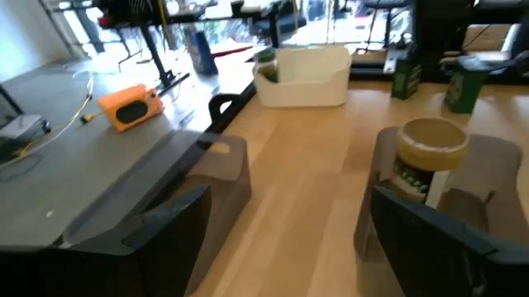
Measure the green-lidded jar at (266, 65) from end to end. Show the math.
Physical span ≈ 5.9 cm
Opposite edges: (265, 49), (267, 79)
Span in the image = √((267 − 265)² + (79 − 49)²) = 30 px
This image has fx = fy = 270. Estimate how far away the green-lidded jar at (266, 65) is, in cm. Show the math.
Depth = focal length × physical span / span in the image = 270 × 5.9 / 30 = 53.1 cm
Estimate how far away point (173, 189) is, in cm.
41.3
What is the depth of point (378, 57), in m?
0.654
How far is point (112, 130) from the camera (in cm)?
237.3
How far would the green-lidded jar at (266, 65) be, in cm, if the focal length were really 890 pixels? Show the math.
Depth = focal length × physical span / span in the image = 890 × 5.9 / 30 = 175.0 cm
